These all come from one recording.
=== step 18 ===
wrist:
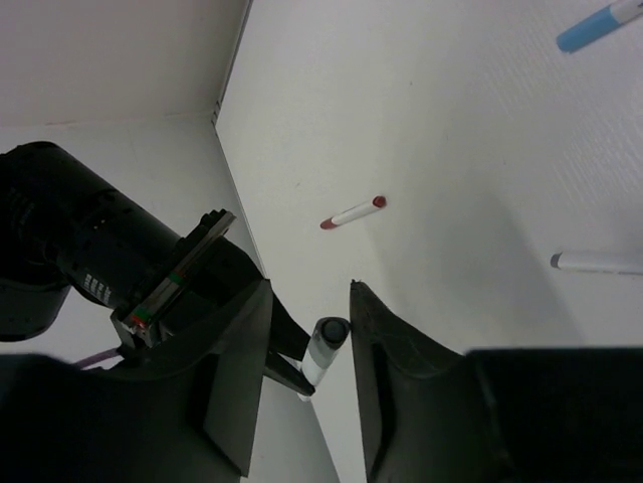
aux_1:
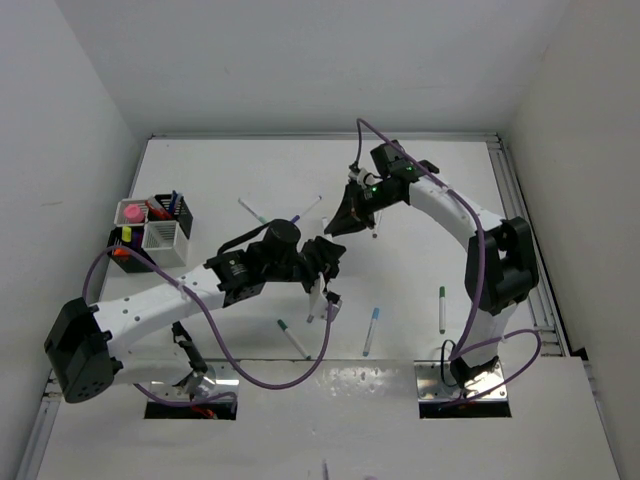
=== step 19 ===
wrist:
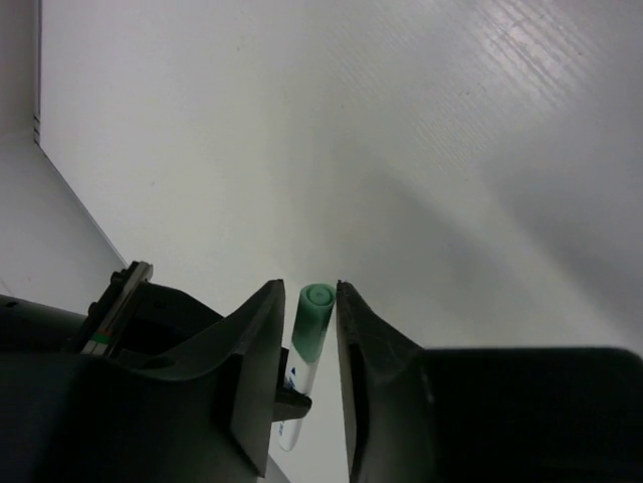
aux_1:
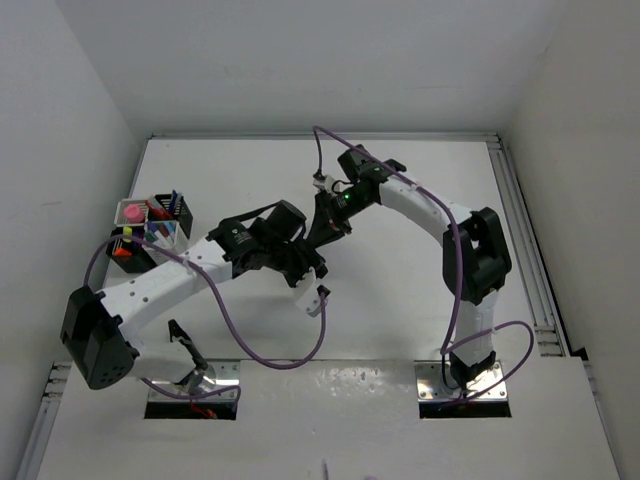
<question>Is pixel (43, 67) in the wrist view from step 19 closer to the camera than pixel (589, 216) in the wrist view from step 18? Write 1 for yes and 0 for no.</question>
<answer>0</answer>
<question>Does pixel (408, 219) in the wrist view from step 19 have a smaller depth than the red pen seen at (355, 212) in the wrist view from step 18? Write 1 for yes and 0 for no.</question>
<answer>1</answer>
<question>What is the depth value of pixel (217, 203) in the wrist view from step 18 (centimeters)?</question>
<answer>approximately 82.1 centimetres</answer>
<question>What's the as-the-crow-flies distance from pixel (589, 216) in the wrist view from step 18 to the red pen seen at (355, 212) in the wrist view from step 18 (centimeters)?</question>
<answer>approximately 24.2 centimetres</answer>
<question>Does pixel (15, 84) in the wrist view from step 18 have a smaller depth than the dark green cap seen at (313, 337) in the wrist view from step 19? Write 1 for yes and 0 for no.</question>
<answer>0</answer>
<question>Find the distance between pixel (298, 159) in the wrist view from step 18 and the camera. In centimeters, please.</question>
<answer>approximately 54.5 centimetres</answer>
